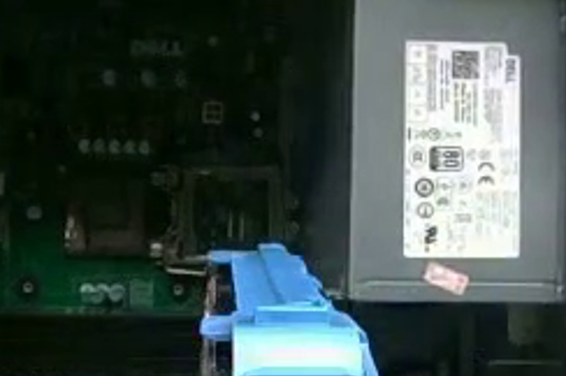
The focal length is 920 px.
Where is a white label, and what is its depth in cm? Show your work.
Location: (465, 87)
Opposite edges: (462, 42), (462, 256)
Size in pixels = 256 - 42 = 214 px
Real size ≈ 7.7 cm
Distance = focal length × real size / size in pixels = 920 × 7.7 / 214 = 33.1 cm
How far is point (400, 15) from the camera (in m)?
0.330
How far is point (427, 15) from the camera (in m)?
0.331
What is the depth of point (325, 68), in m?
0.383
